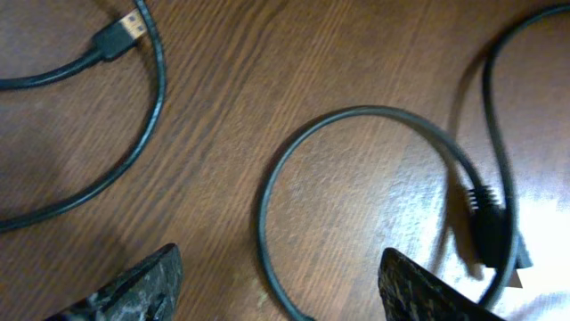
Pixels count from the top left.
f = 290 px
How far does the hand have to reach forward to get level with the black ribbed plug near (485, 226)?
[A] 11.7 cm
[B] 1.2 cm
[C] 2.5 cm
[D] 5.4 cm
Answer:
D
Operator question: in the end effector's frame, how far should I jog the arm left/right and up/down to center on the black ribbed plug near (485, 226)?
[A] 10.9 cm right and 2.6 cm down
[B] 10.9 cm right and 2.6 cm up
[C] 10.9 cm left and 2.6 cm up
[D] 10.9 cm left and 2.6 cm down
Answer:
A
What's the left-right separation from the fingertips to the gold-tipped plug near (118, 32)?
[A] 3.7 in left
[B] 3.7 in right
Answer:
A
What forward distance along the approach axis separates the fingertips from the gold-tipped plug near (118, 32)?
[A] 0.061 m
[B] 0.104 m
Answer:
B
